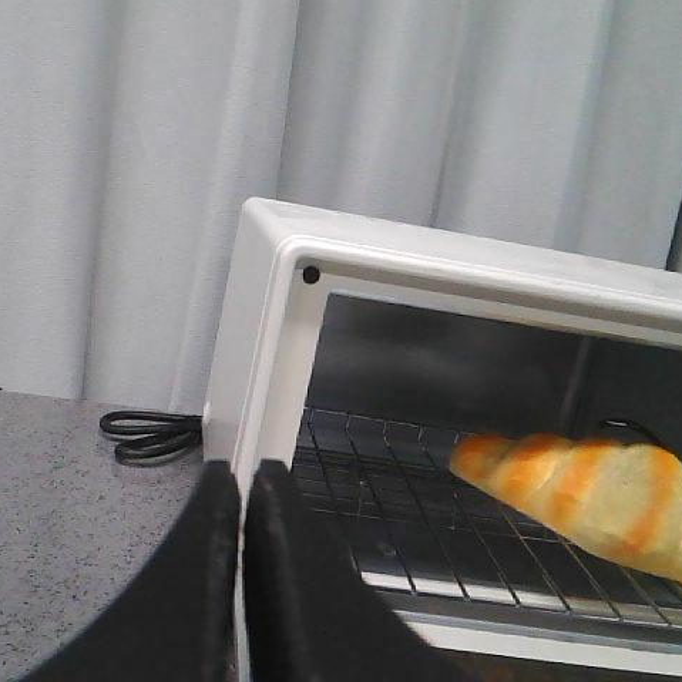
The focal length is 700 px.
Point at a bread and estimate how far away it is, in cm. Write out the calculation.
Location: (624, 500)
Opposite edges: (570, 539), (599, 441)
Span in pixels = sqrt((599 - 570)^2 + (539 - 441)^2) = 102 px
Actual span: about 5.3 cm
Depth = focal length * actual span / span in pixels = 700 * 5.3 / 102 = 36.4 cm
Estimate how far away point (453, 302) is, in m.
0.308
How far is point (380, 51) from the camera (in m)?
0.547
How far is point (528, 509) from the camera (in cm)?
35.7
